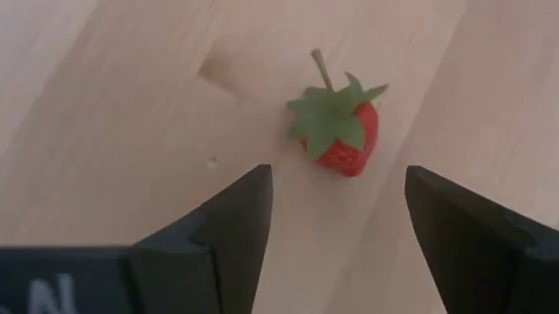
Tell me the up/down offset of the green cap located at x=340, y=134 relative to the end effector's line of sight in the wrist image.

Just 1.4cm up.

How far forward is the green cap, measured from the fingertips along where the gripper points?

Still 1.2cm.

